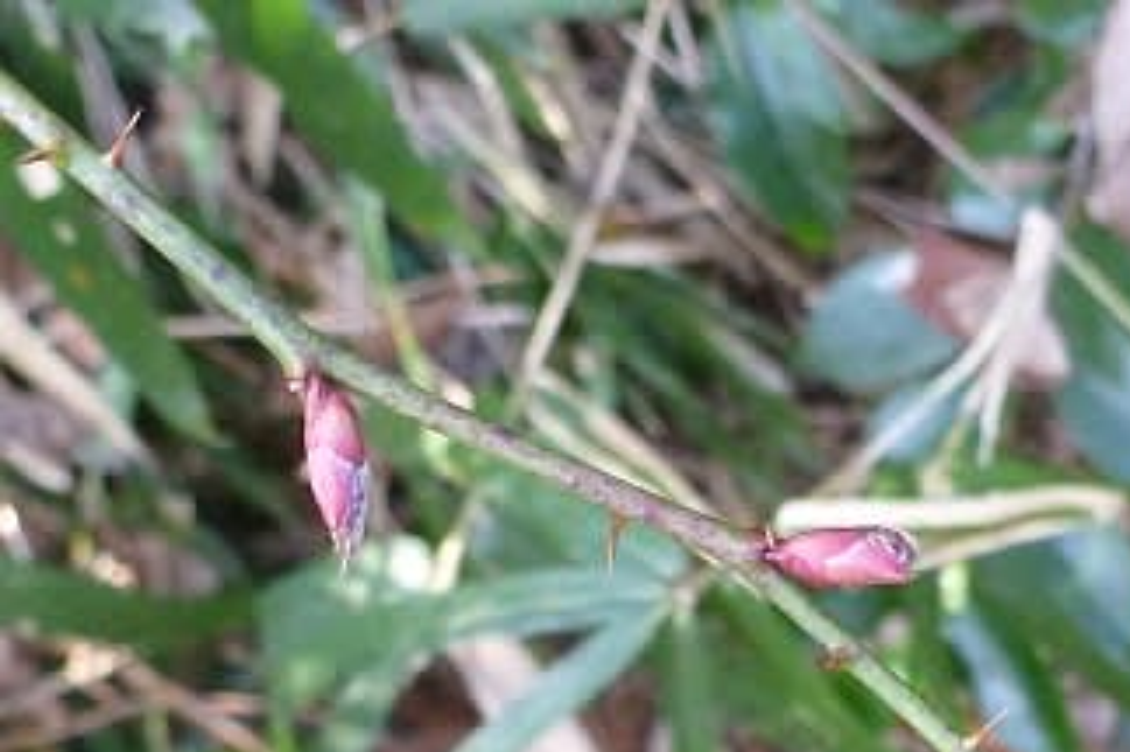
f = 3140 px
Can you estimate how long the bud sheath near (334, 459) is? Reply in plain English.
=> It's about 12 millimetres long.
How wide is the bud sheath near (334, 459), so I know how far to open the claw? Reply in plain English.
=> Close to 4 millimetres.
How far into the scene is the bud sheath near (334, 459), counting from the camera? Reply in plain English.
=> Estimated at 201 millimetres.
